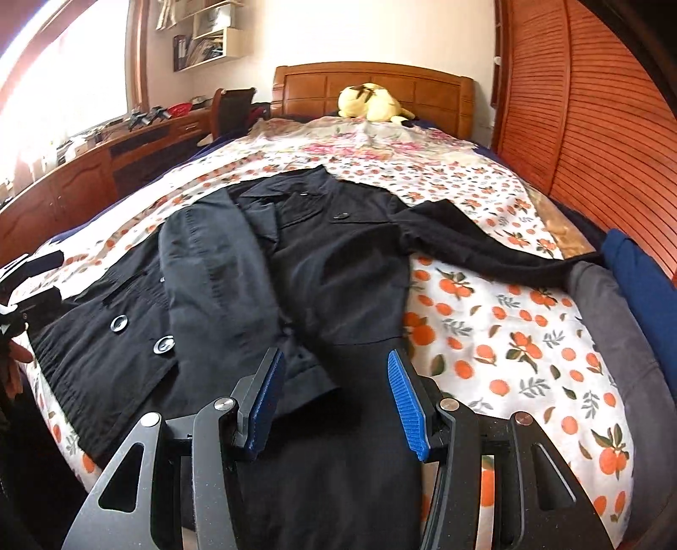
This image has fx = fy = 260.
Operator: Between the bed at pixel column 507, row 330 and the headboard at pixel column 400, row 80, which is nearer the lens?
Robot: the bed
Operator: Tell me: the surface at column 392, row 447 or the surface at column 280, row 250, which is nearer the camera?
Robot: the surface at column 392, row 447
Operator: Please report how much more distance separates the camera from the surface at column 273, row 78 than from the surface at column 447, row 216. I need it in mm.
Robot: 1199 millimetres
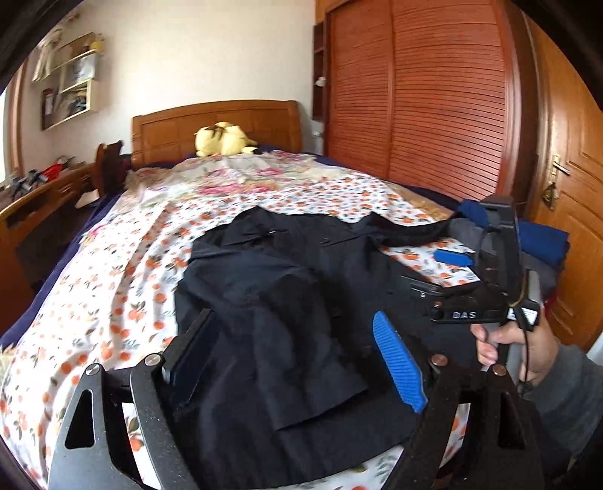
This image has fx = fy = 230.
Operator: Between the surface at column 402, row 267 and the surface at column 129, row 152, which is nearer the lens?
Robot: the surface at column 402, row 267
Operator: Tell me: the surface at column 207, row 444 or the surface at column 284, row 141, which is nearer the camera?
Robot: the surface at column 207, row 444
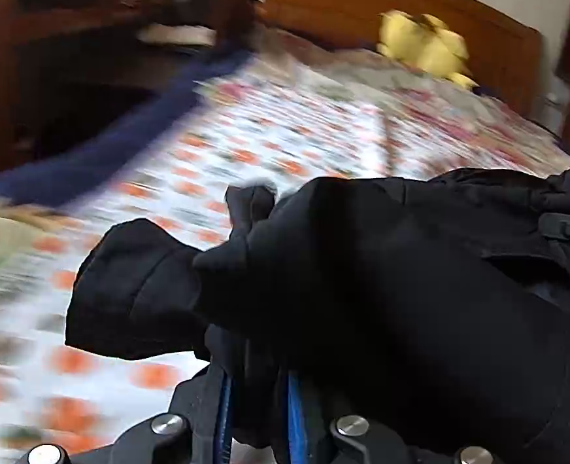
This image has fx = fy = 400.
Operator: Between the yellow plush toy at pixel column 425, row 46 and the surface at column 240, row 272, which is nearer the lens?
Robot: the surface at column 240, row 272
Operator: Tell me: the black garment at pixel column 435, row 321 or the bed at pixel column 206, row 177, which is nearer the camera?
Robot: the black garment
